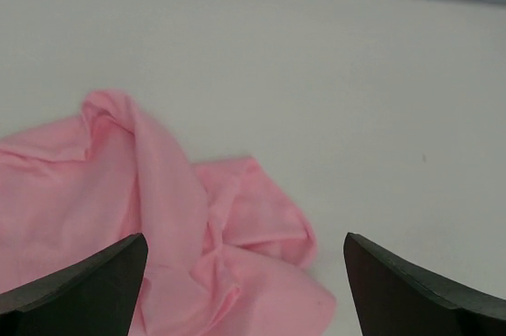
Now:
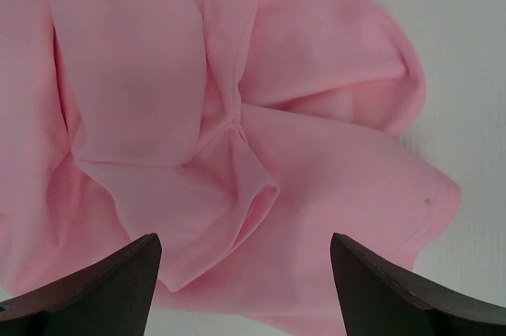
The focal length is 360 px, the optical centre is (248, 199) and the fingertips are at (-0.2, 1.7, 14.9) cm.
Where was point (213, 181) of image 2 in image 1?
[202, 285]
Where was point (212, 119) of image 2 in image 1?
[207, 250]
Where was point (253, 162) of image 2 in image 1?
[227, 274]
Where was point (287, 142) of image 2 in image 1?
[246, 266]
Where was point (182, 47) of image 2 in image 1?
[197, 212]
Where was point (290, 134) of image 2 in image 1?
[248, 262]
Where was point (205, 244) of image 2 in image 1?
[191, 324]
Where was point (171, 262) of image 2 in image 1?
[167, 335]
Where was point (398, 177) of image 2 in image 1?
[303, 290]
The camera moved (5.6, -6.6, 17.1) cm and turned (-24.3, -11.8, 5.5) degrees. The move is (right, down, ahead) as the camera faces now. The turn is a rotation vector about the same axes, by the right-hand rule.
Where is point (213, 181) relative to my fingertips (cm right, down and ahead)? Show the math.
Same point in image 1: (202, 285)
Lens distortion: small
Without the rotation = (202, 285) rotated by (24.3, 11.8, -5.5) degrees = (278, 130)
Disparity in x = 278 - 213 = 65 px
Pixels from centre = 278 - 248 = 30 px
Depth = (focal length * move right - pixels from centre * move ahead) / disparity = (360 * 5.6 - 30 * 17.1) / 65 = (2016 - 513) / 65 = 1503 / 65 = 23.1 cm
Right of the camera = (x - centre x) * depth / focal length = (213 - 248) * 23.1 / 360 = -2.2 cm
Down from the camera = (y - centre y) * depth / focal length = (181 - 199) * 23.1 / 360 = -1.2 cm
From the fingertips = (right, down, depth) - fingertips = (-2.2, -1.2, 23.1) - (-0.2, 1.7, 14.9) = (-2.0, -2.9, 8.2) cm
Between the fingers? no
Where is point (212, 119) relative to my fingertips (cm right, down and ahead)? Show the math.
Same point in image 1: (207, 250)
Lens distortion: small
Without the rotation = (207, 250) rotated by (24.3, 11.8, -5.5) degrees = (280, 94)
Disparity in x = 280 - 212 = 68 px
Pixels from centre = 280 - 248 = 32 px
Depth = (focal length * move right - pixels from centre * move ahead) / disparity = (360 * 5.6 - 32 * 17.1) / 68 = (2016 - 547.2) / 68 = 1468.8 / 68 = 21.6 cm
Right of the camera = (x - centre x) * depth / focal length = (212 - 248) * 21.6 / 360 = -2.2 cm
Down from the camera = (y - centre y) * depth / focal length = (119 - 199) * 21.6 / 360 = -4.8 cm
From the fingertips = (right, down, depth) - fingertips = (-2.2, -4.8, 21.6) - (-0.2, 1.7, 14.9) = (-2.0, -6.5, 6.7) cm
Between the fingers? no
